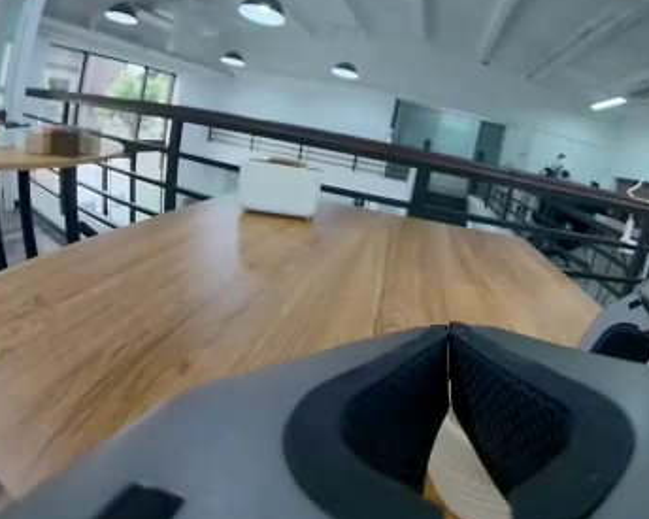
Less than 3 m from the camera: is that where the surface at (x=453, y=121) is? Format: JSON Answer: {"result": false}
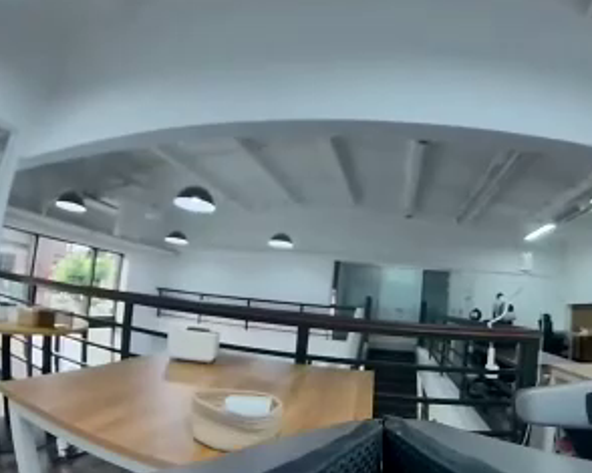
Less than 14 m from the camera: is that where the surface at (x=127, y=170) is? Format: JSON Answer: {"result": true}
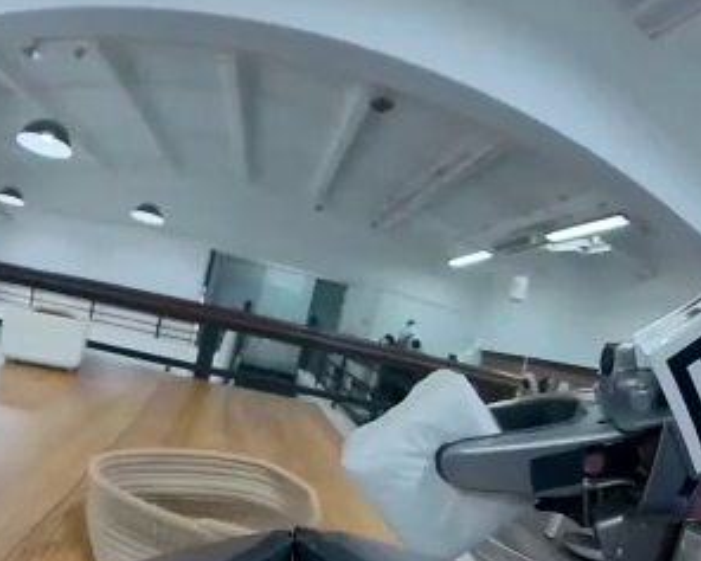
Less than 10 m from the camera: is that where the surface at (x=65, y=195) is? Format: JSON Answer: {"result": true}
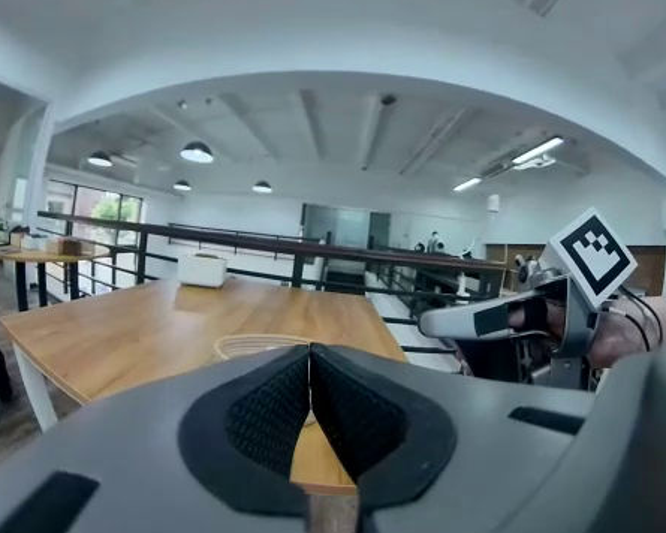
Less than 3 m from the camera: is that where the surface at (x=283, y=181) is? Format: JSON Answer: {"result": false}
